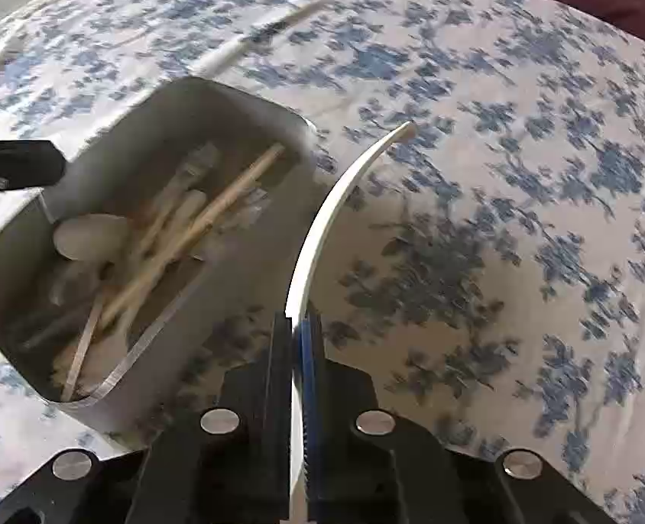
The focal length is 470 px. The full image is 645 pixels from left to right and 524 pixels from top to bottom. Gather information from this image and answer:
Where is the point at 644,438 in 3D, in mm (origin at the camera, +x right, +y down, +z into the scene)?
(189, 109, 216)

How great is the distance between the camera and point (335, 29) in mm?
419

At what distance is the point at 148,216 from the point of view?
0.278m

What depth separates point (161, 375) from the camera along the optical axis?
0.719 ft

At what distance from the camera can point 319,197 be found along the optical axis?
0.304m

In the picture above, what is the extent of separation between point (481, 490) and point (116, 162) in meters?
0.281

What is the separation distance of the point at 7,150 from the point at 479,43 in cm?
41.9

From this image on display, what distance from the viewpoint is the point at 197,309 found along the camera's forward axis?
0.221m

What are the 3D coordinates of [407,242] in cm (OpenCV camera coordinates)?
(5.3, -1.2, 28.8)

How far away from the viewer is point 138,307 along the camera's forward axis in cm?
25.3

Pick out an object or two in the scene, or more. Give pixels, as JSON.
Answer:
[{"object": "white rice paddle", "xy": [337, 203]}]

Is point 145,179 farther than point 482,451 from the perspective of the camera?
Yes

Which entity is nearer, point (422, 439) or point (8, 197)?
point (422, 439)

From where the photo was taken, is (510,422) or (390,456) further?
(510,422)

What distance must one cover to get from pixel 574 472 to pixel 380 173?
22.8cm

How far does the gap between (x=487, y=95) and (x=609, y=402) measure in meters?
0.266

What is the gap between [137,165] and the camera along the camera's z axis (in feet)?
0.970

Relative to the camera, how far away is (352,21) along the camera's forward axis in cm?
42.8
